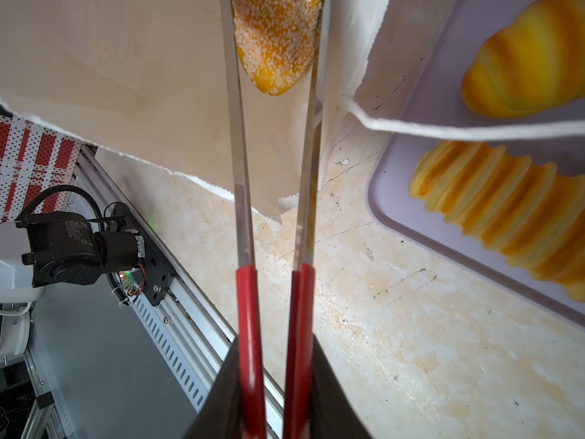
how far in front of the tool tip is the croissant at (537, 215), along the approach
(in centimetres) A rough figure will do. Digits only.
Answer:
8
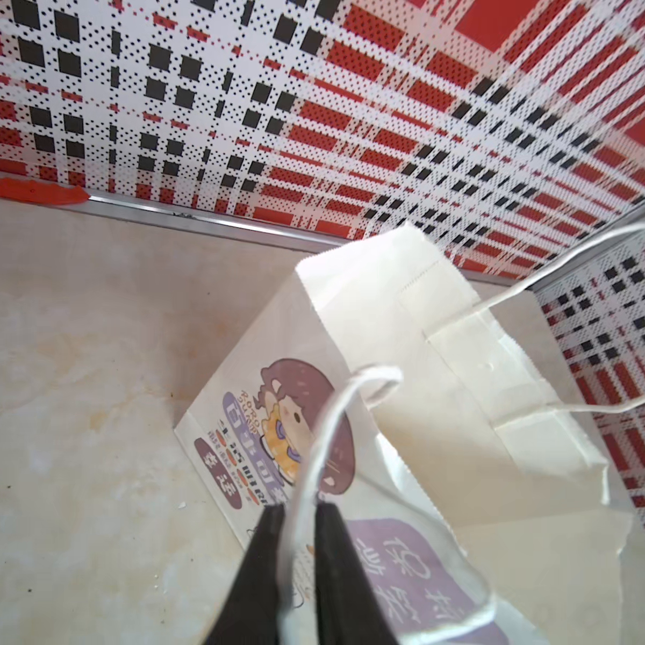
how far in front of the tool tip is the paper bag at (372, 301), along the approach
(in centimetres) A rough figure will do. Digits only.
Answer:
18
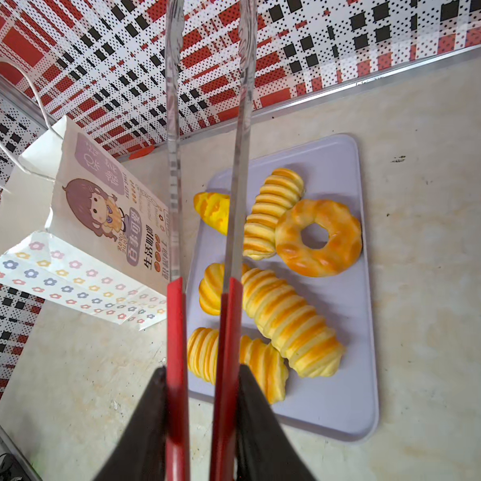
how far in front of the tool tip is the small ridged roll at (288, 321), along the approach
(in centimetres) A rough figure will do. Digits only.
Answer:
17
